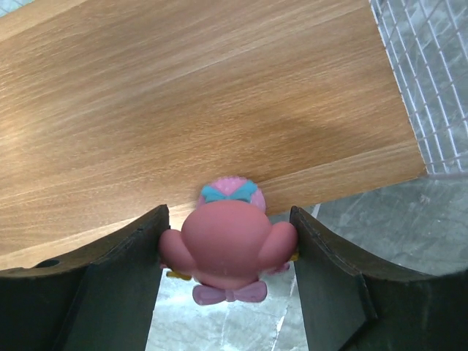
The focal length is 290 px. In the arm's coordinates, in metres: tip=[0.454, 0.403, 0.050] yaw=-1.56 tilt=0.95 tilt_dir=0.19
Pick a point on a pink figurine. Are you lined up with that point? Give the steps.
Pink figurine: at (228, 245)
Spot straight below the gripper: (229, 209)
Offset right in the image ~ 0.011 m
Offset up in the image ~ -0.011 m
Image right, in the arm's axes = (cos(yaw), sin(yaw)) = (cos(-1.56), sin(-1.56)) = (0.011, -1.000)
Image up, in the arm's axes = (-sin(yaw), cos(yaw)) = (1.000, 0.011)
Move = offset right * image right + offset up * image up = 0.011 * (0.011, -1.000) + (-0.011) * (1.000, 0.011) = (-0.011, -0.011) m
Target = tip + move = (0.454, 0.403) + (-0.011, -0.011) = (0.443, 0.392) m
Length of the move = sqrt((-0.011)**2 + (-0.011)**2) = 0.016 m
Lined up (within 0.02 m)? 0.016 < 0.02, so yes
